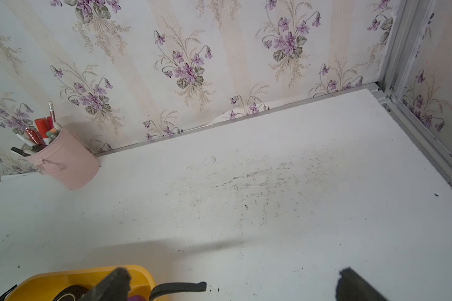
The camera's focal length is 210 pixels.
Estimate the sideways and vertical offset of the box @ (31, 295) from the gripper's line of sight. (Unit: inches) Digits only. Positive means left and down. [12.0, 9.2]
In gripper-forward terms, how far away is the box @ (31, 295) from the tips in inches? Digits only. 5.5
